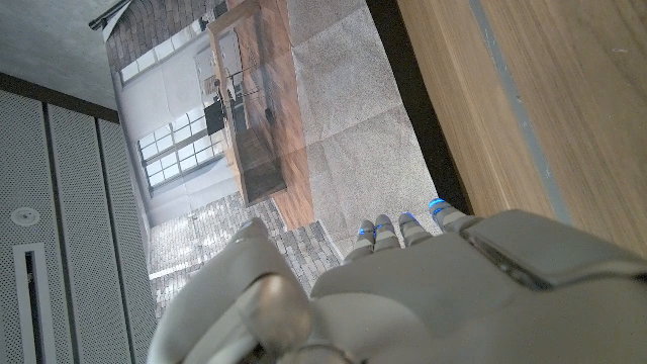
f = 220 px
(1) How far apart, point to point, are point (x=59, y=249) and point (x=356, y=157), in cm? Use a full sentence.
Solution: Point (x=356, y=157) lies at a distance from point (x=59, y=249) of about 133.9 cm.
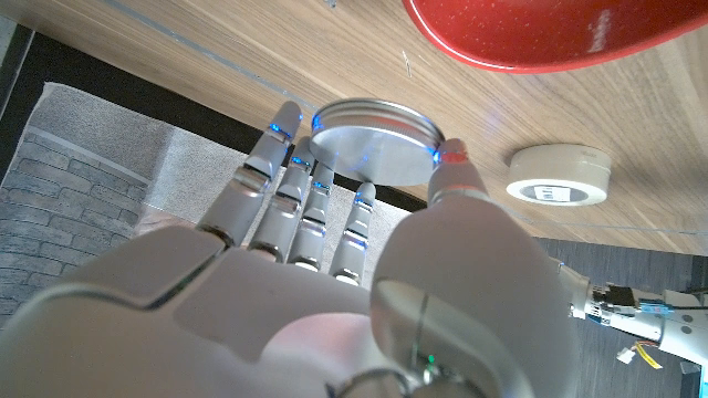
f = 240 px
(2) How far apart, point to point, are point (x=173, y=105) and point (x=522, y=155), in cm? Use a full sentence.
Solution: Point (x=522, y=155) lies at a distance from point (x=173, y=105) of about 68.5 cm.
